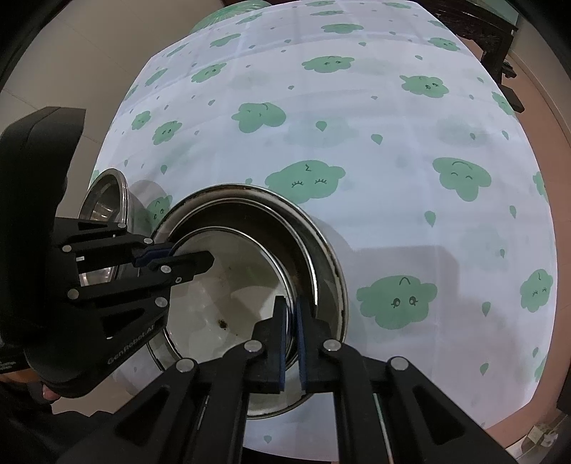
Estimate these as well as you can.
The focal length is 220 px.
range to pixel (190,277): 5.5 inches
range to pixel (360,273): 6.7 inches
range to pixel (293,290): 4.6 inches
range to pixel (439,369): 5.4 inches
